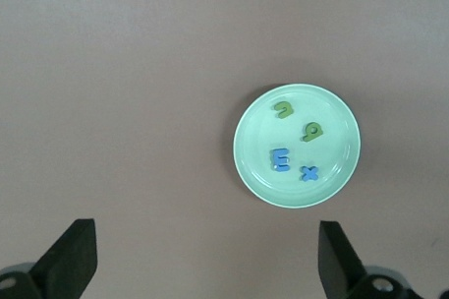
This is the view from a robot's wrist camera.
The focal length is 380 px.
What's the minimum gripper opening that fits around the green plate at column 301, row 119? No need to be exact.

8 inches

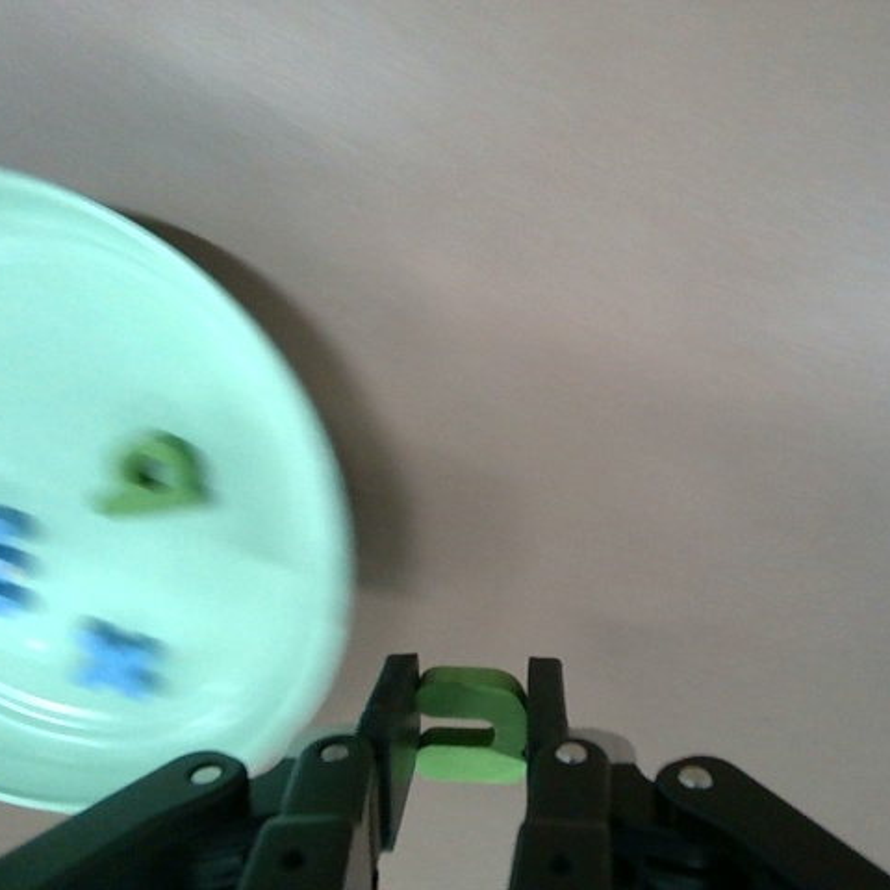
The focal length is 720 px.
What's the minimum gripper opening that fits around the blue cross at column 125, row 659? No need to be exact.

1 inch

